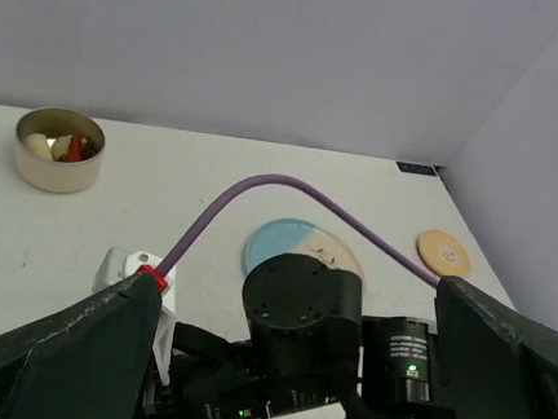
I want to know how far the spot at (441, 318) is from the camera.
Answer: 14.0 cm, roughly.
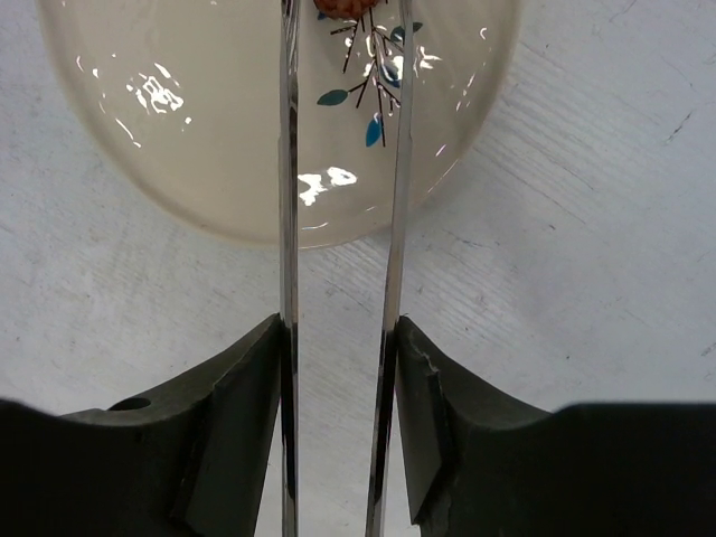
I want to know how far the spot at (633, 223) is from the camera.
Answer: 19.3 cm, roughly.
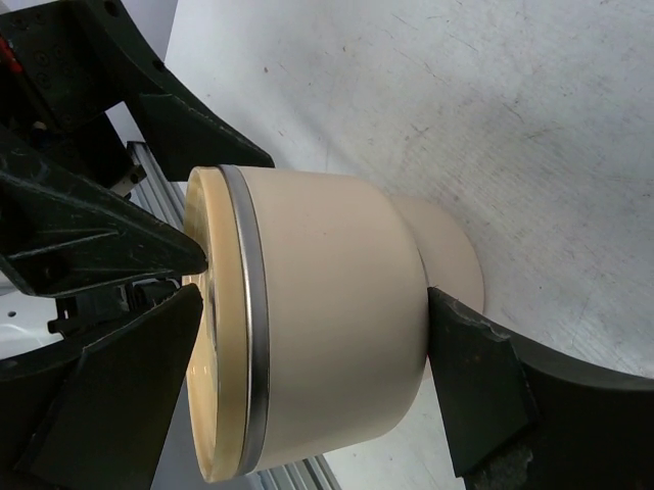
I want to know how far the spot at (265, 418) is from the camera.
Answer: 11.7 cm, roughly.
